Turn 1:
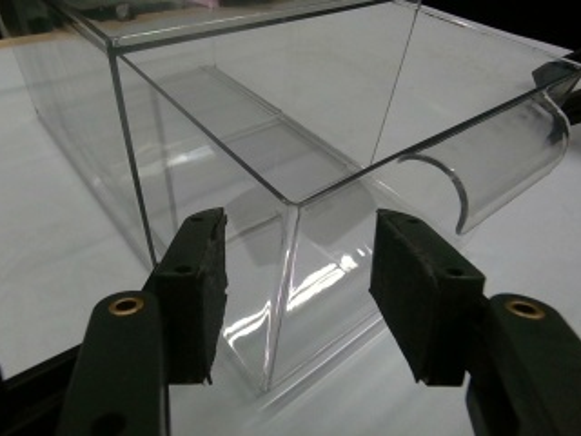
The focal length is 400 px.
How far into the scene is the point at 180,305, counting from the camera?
Maybe 7.2 cm.
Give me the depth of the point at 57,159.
Around 24.3 cm.
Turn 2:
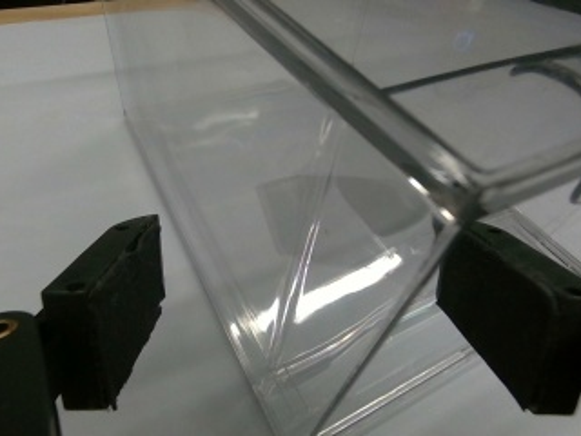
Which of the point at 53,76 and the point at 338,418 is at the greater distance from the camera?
The point at 53,76, it's more distant.
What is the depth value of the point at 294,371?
13.3 cm.
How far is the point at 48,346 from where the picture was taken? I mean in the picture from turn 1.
Looks like 15.6 cm.
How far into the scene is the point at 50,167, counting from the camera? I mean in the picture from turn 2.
Looks like 18.1 cm.
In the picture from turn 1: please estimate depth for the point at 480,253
22.7 cm, roughly.
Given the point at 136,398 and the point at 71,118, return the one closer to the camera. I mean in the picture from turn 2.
The point at 136,398 is closest.
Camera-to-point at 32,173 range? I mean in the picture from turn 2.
Around 17.7 cm.
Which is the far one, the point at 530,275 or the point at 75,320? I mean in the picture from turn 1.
The point at 530,275 is deeper.
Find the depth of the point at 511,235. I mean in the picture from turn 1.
The depth is 24.0 cm.
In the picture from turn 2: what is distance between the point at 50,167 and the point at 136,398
12.1 cm or so.
